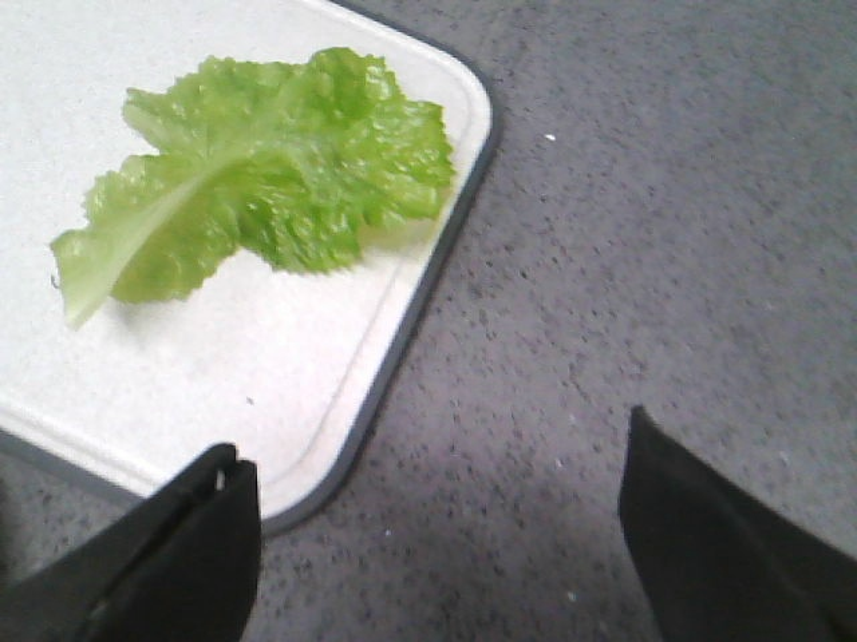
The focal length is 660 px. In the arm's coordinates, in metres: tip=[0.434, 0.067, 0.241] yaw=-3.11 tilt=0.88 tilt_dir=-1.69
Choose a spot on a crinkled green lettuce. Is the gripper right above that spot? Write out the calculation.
Crinkled green lettuce: pixel (284, 157)
Spot straight below the gripper: (377, 576)
Offset right in the picture ≈ -0.042 m
Offset up in the picture ≈ 0.145 m
Picture right, in the arm's axes = (cos(yaw), sin(yaw)) = (cos(-3.11), sin(-3.11)) = (-1.000, -0.032)
Picture up, in the arm's axes = (-sin(yaw), cos(yaw)) = (0.032, -1.000)
Move = offset right * picture right + offset up * picture up = -0.042 * (-1.000, -0.032) + 0.145 * (0.032, -1.000) = (0.047, -0.144) m
New position = tip + move = (0.434, 0.067) + (0.047, -0.144) = (0.481, -0.077) m
Length of the move = sqrt(0.047^2 + (-0.144)^2) = 0.151 m
Lined up (within 0.02 m)? 0.151 >= 0.02, so no
